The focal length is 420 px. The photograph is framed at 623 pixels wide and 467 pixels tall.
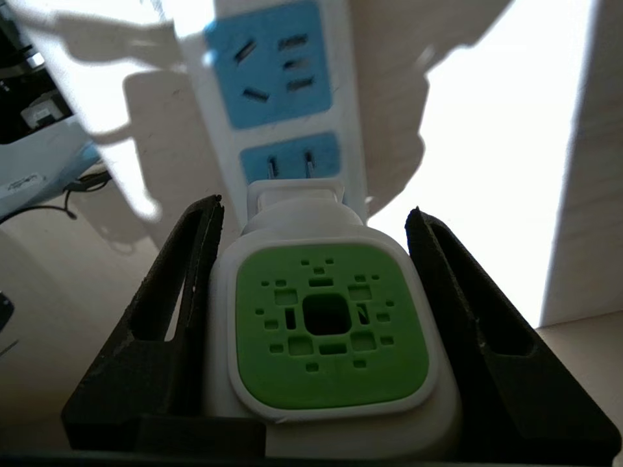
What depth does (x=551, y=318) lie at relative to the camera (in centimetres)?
29.5

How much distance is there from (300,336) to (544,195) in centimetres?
20.3

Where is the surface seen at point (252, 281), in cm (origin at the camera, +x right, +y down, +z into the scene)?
(-1.2, 1.0, 8.4)

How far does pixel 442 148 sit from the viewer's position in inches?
8.16

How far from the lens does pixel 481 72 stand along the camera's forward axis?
0.611ft

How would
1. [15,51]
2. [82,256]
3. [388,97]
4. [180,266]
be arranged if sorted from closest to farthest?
[180,266]
[388,97]
[15,51]
[82,256]

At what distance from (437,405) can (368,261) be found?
3.0cm

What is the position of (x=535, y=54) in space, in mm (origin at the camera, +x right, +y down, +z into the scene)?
(95, -76, 184)

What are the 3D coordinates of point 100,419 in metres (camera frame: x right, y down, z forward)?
(-0.032, 0.028, 0.061)

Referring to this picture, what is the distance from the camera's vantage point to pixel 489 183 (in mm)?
223

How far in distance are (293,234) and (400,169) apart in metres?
0.130

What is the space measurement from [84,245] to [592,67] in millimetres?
1094

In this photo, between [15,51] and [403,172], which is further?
[15,51]

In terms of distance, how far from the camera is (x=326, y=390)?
0.233ft

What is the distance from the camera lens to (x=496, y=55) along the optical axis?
0.183m

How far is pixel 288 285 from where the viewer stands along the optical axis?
0.083m

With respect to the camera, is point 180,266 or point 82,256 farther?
point 82,256

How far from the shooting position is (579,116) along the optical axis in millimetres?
205

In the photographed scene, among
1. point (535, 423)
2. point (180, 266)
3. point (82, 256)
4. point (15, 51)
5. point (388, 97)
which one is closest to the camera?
point (535, 423)

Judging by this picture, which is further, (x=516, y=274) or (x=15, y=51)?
(x=15, y=51)

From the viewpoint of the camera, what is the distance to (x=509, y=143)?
0.210 m

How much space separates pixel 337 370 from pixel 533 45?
174 mm
